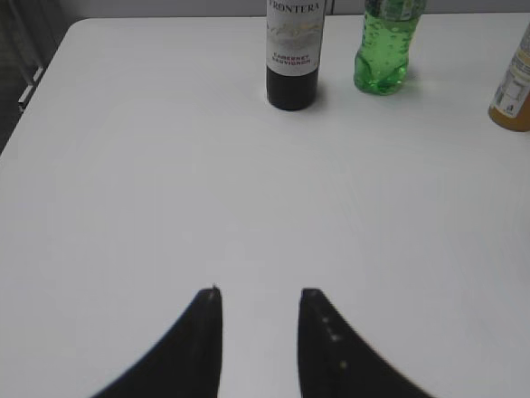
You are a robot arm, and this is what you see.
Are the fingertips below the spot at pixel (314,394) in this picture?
no

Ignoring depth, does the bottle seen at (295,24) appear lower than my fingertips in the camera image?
no

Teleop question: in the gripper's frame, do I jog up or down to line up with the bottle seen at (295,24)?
up

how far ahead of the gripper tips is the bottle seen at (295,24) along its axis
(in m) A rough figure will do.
0.41m

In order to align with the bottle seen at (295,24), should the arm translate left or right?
right

